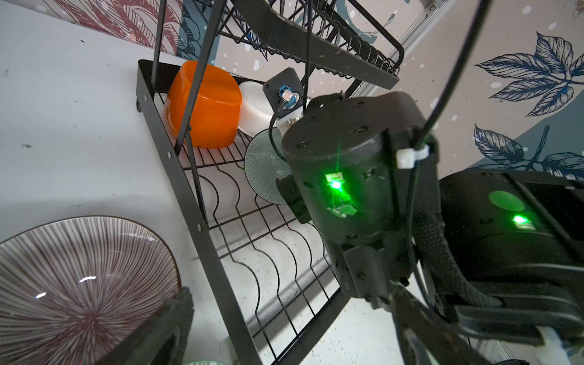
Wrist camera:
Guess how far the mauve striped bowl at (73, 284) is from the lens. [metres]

about 0.16 m

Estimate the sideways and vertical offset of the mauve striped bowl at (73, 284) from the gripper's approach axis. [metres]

left by 0.16 m / down by 0.05 m

